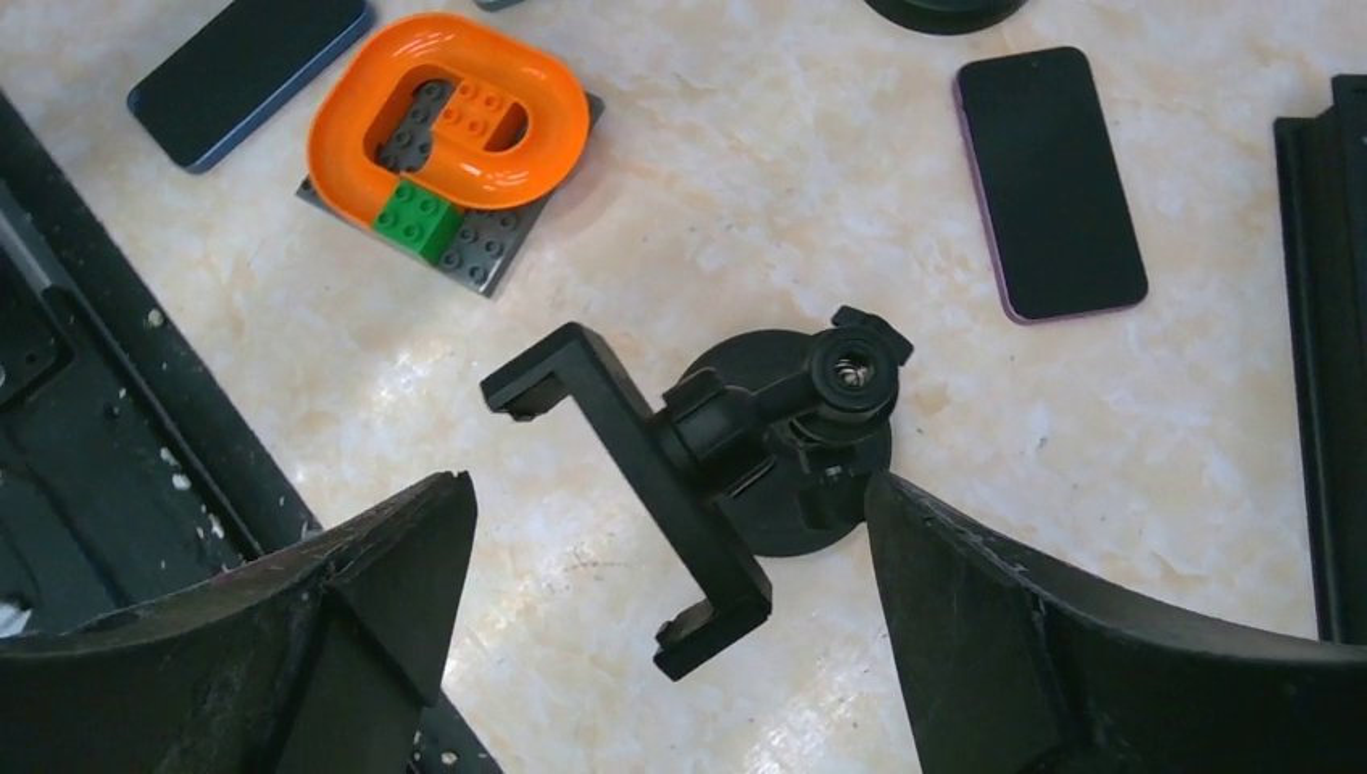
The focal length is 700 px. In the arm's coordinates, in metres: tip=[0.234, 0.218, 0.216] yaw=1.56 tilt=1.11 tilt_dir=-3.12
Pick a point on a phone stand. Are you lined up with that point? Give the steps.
Phone stand: at (758, 436)
Going straight down, the gripper lands at: (665, 488)
Offset right in the picture ≈ 0.020 m
Offset up in the picture ≈ 0.010 m
Picture right, in the arm's axes = (cos(yaw), sin(yaw)) = (cos(1.56), sin(1.56)) = (0.011, 1.000)
Picture up, in the arm's axes = (-sin(yaw), cos(yaw)) = (-1.000, 0.011)
Move = offset right × picture right + offset up × picture up = 0.020 × (0.011, 1.000) + 0.010 × (-1.000, 0.011) = (-0.010, 0.020) m
Target = tip + move = (0.234, 0.218) + (-0.010, 0.020) = (0.224, 0.238) m
Distance to move = √((-0.010)² + 0.020²) = 0.022 m
Lined up (within 0.02 m)? 0.022 ≥ 0.02, so no
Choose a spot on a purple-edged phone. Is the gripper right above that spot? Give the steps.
Purple-edged phone: at (1048, 181)
Going straight down, the gripper lands at: (665, 488)
Offset right in the picture ≈ 0.185 m
Offset up in the picture ≈ 0.178 m
Picture right, in the arm's axes = (cos(yaw), sin(yaw)) = (cos(1.56), sin(1.56)) = (0.011, 1.000)
Picture up, in the arm's axes = (-sin(yaw), cos(yaw)) = (-1.000, 0.011)
Move = offset right × picture right + offset up × picture up = 0.185 × (0.011, 1.000) + 0.178 × (-1.000, 0.011) = (-0.176, 0.187) m
Target = tip + move = (0.234, 0.218) + (-0.176, 0.187) = (0.058, 0.405) m
Distance to move = √((-0.176)² + 0.187²) = 0.257 m
Lined up (within 0.02 m)? 0.257 ≥ 0.02, so no
